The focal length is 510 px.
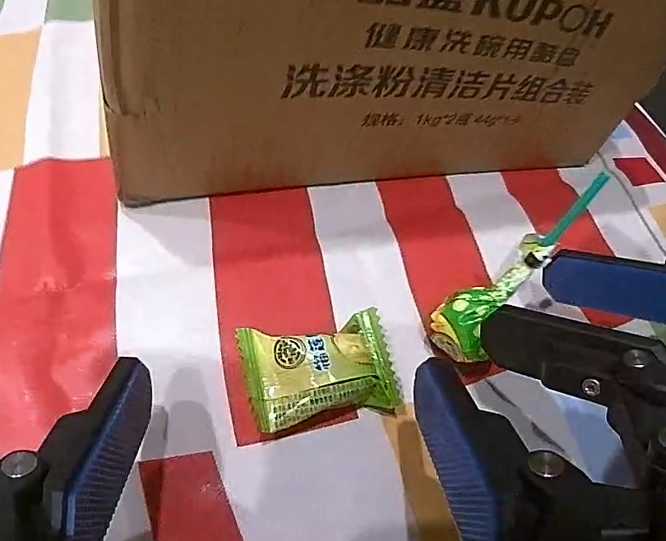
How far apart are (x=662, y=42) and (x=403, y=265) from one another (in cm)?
15.3

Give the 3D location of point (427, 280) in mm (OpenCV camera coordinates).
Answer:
(35, 4, 182)

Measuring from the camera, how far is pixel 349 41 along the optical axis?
0.13 metres

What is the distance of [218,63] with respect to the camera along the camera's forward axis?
0.13 metres

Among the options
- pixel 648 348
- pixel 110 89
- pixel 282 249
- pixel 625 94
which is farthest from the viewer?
pixel 625 94

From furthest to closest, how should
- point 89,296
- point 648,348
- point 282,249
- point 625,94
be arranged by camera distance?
point 625,94, point 282,249, point 89,296, point 648,348

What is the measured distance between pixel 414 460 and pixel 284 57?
124 millimetres

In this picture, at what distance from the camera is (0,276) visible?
14.2 centimetres

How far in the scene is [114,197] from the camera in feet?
0.56

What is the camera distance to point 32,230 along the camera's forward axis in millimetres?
154

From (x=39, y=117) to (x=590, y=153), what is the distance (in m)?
0.27

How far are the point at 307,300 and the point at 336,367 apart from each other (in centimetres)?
3.3

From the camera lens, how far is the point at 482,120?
0.18m

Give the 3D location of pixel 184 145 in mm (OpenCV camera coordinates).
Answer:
(-46, -39, 151)

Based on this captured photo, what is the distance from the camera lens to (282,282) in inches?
6.61

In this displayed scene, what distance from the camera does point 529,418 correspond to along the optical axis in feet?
0.53

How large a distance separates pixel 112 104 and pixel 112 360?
0.08 meters

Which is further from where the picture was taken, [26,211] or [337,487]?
[26,211]

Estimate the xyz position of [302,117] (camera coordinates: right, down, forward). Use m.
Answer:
(-0.009, -0.049, 0.157)

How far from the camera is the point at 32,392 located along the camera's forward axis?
0.415ft

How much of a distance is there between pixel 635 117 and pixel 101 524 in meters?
0.38

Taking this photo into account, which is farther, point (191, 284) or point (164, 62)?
point (191, 284)
